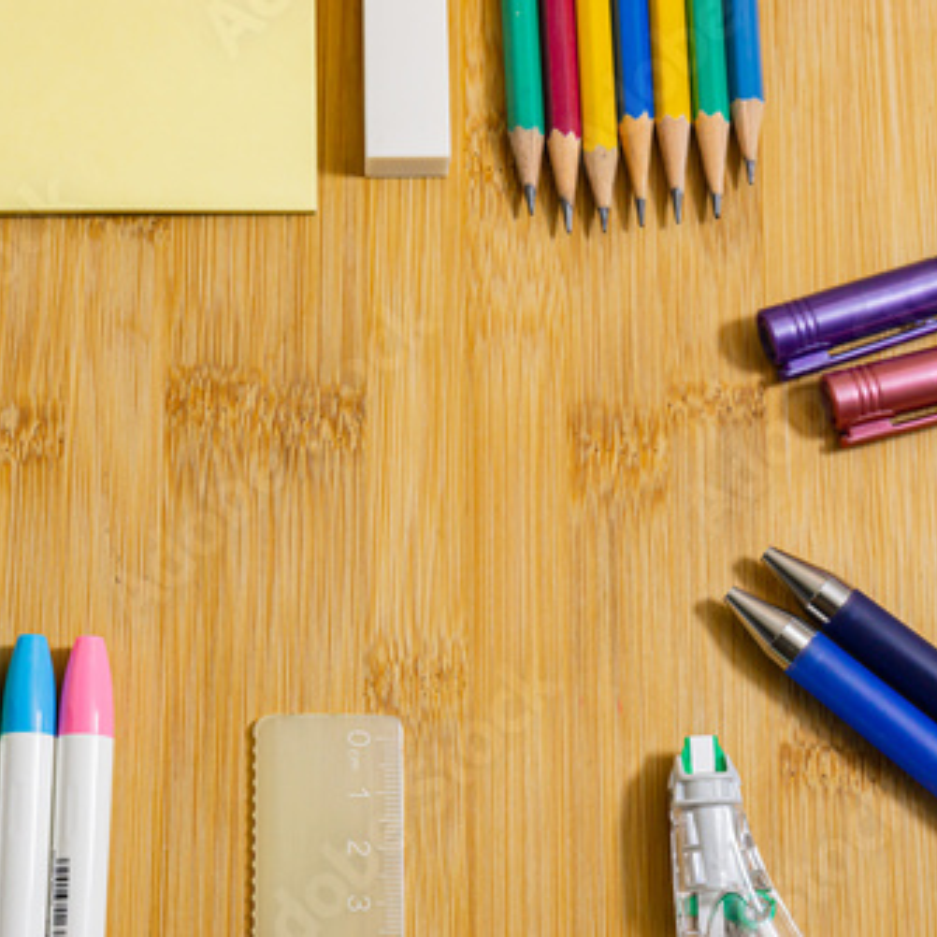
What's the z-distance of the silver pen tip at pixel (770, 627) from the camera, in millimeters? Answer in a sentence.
From the viewpoint of this photo, the silver pen tip at pixel (770, 627) is 344 mm away.

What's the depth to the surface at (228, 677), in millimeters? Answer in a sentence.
The estimated depth of the surface at (228, 677) from the camera is 352 mm.

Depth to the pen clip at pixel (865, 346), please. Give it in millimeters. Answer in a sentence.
From the lens, the pen clip at pixel (865, 346) is about 358 mm away.

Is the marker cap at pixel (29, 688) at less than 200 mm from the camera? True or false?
False

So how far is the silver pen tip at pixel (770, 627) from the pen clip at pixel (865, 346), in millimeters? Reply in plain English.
Straight-line distance, the silver pen tip at pixel (770, 627) to the pen clip at pixel (865, 346): 59 mm.

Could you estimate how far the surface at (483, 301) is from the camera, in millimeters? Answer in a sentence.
The distance between the lens and the surface at (483, 301) is 362 mm.

